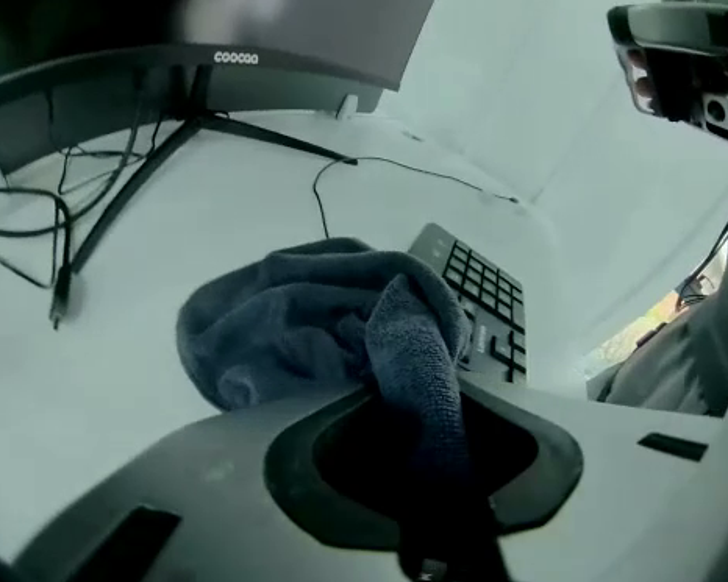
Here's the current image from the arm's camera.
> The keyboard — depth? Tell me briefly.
The keyboard sits 194 millimeters from the camera.
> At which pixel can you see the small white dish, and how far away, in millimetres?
I can't find the small white dish in this picture.
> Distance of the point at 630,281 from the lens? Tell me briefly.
From the viewpoint of this photo, the point at 630,281 is 500 millimeters away.
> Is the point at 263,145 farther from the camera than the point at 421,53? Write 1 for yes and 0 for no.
0
